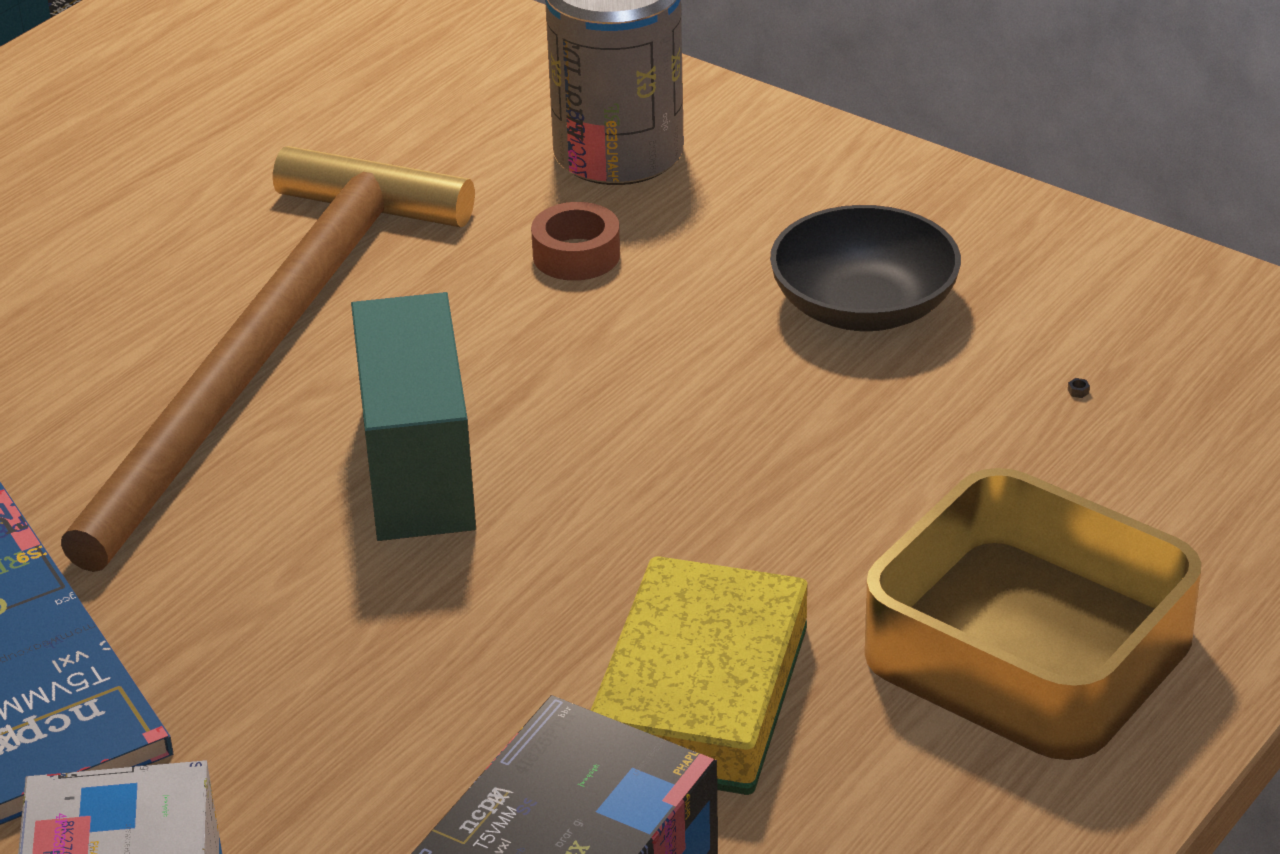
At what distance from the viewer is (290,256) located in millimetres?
1488

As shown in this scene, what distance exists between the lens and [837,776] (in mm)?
1208

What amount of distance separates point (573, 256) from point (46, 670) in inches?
15.21

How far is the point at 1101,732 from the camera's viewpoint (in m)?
1.210

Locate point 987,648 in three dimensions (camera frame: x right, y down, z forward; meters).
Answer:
(0.148, 0.094, 1.205)

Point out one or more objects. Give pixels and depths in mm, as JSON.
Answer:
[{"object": "tray", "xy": [1033, 607], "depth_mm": 1286}, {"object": "block", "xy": [414, 416], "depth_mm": 1304}]

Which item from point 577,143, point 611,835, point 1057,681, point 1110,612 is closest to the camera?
point 611,835

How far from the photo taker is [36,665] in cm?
125.9

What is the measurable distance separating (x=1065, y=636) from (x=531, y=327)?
1.154 feet

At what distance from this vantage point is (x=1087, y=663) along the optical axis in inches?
49.43

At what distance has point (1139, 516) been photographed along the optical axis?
1339 mm

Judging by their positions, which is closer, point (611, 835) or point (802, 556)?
point (611, 835)

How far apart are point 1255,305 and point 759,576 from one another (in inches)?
14.21

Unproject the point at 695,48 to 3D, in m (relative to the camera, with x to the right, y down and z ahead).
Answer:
(0.040, -0.274, 2.051)

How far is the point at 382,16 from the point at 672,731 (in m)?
0.686

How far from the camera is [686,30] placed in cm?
204.7

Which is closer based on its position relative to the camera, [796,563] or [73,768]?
[73,768]

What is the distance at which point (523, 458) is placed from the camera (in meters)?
1.386
